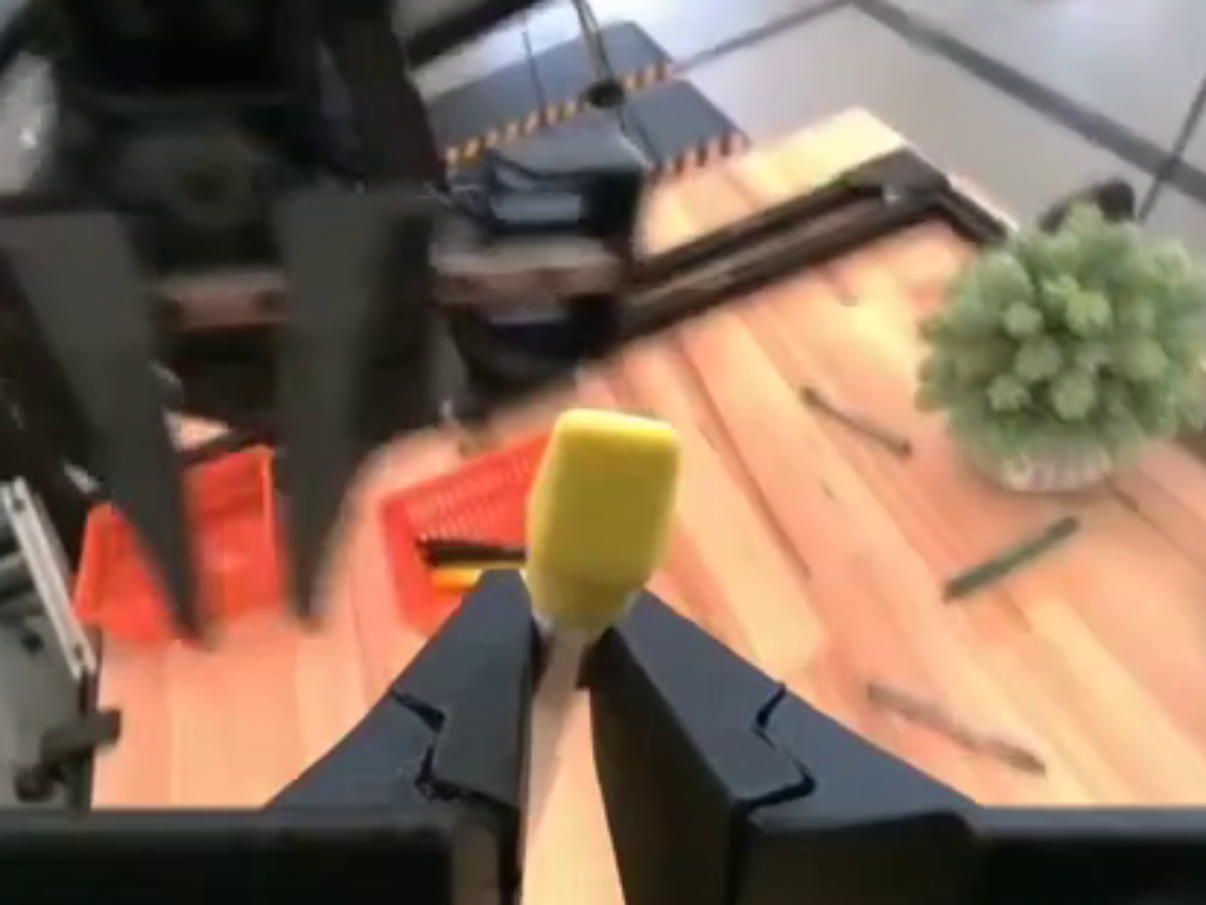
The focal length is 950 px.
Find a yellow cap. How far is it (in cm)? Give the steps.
Position in the image: (600, 509)
Edges: (526, 509), (666, 537)
Span in the image = sqrt((666 - 526)^2 + (537 - 509)^2) = 143 px
True span ≈ 1.2 cm
Depth = focal length * true span / span in the image = 950 * 1.2 / 143 = 8.0 cm
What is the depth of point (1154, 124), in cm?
199.9
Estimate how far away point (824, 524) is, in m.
0.588
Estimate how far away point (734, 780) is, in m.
0.063
